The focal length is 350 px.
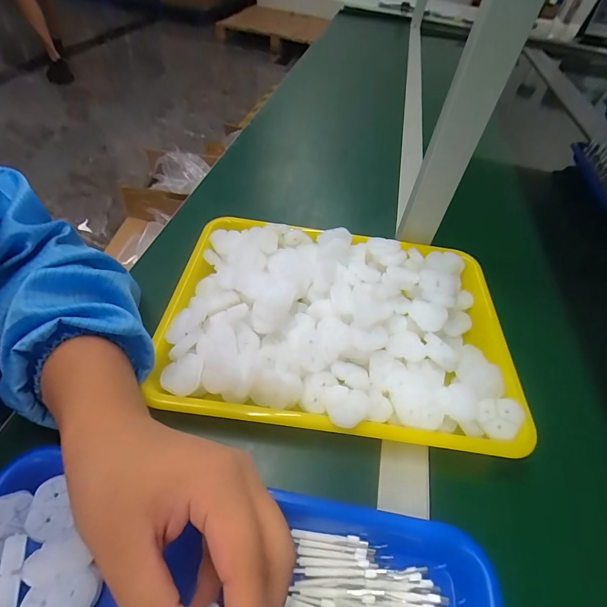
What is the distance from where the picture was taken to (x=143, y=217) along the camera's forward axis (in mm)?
870

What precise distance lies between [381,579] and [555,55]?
2.654m

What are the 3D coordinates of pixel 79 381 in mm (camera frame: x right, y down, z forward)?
(-142, 50, 224)

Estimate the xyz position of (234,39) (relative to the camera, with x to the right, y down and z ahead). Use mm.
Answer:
(-438, -1679, 2247)

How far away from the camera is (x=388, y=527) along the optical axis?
0.241 meters

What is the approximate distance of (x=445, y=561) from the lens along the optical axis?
0.236 meters

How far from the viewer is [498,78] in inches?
11.49

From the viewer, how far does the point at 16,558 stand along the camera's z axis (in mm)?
204

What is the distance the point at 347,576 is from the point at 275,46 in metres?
2.266

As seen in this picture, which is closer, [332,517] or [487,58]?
[332,517]

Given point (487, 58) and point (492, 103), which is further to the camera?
point (492, 103)

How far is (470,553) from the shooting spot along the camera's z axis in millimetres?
230

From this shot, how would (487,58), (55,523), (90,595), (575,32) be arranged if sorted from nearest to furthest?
(90,595) → (55,523) → (487,58) → (575,32)

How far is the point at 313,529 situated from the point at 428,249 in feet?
1.090

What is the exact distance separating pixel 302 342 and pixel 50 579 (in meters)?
0.223

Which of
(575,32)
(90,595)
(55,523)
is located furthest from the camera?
(575,32)

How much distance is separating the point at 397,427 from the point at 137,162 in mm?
1515

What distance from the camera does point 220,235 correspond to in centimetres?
40.9

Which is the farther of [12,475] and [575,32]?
[575,32]

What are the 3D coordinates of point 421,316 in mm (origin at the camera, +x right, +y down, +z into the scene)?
(124, 14, 370)

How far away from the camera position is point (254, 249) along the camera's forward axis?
0.403 meters

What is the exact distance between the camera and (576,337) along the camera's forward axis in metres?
0.817

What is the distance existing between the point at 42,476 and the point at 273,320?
20.3 cm
